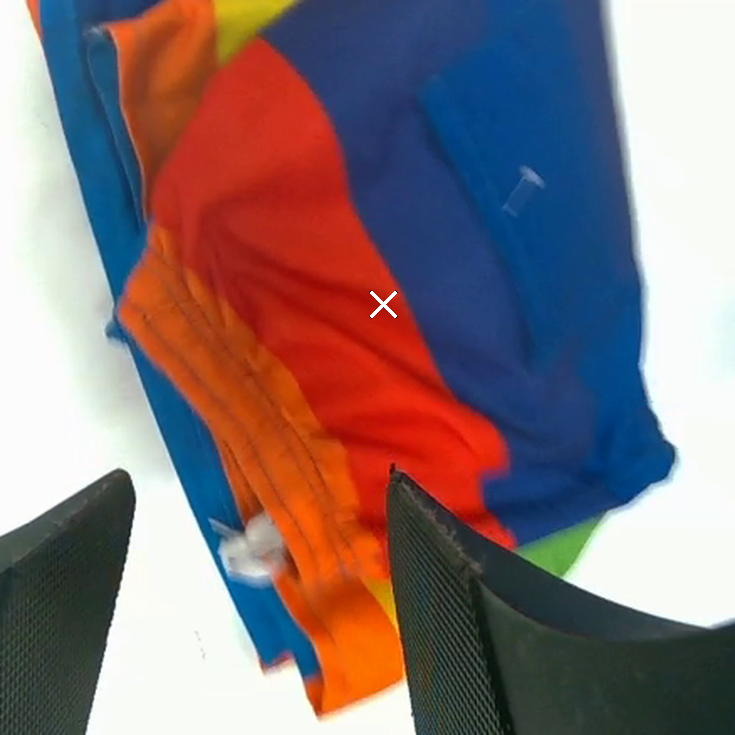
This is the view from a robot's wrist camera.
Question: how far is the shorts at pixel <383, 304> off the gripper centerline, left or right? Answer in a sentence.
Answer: Taken left-right from the claw, the shorts at pixel <383, 304> is located 4.4 centimetres right.

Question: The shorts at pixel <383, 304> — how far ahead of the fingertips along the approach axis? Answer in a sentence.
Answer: The gripper's remaining advance to be level with the shorts at pixel <383, 304> is 10.9 centimetres.

